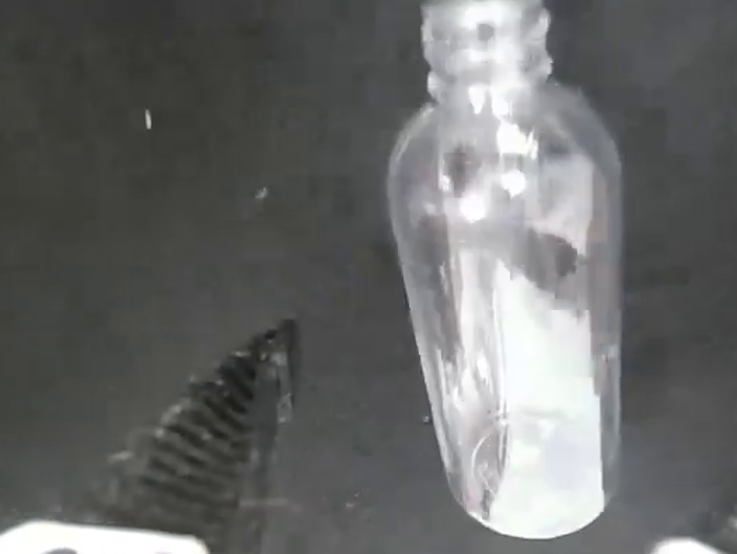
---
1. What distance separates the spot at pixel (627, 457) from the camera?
177 millimetres
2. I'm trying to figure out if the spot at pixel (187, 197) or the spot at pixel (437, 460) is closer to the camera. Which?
the spot at pixel (187, 197)
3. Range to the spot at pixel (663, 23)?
109 millimetres
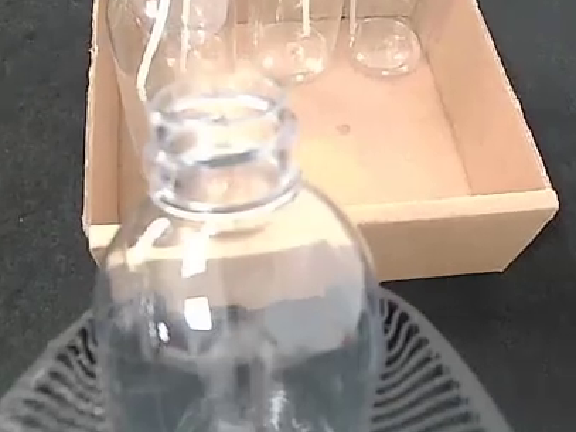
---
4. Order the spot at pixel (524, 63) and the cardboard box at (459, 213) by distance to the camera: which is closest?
the cardboard box at (459, 213)
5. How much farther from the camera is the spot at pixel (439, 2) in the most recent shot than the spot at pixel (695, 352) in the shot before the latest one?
117 millimetres
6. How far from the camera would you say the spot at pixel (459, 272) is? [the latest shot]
245 millimetres
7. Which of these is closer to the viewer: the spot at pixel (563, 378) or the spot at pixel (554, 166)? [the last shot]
the spot at pixel (563, 378)
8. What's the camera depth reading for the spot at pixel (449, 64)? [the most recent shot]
272 millimetres
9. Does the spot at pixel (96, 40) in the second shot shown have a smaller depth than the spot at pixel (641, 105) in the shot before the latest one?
no
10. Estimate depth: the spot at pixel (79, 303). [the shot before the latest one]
159 millimetres
